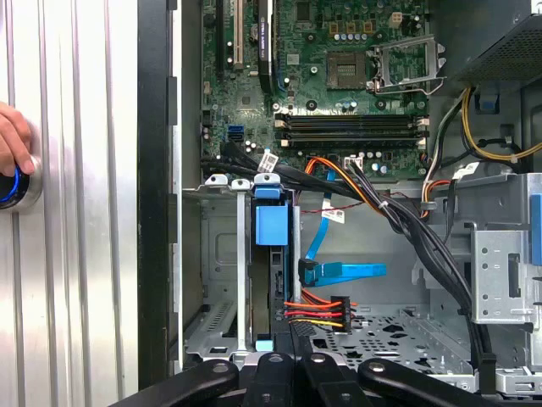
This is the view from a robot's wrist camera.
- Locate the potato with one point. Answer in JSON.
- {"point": null}
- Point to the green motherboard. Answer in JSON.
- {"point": [339, 94]}
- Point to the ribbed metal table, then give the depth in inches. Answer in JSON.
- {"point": [85, 255], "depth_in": 15.4}
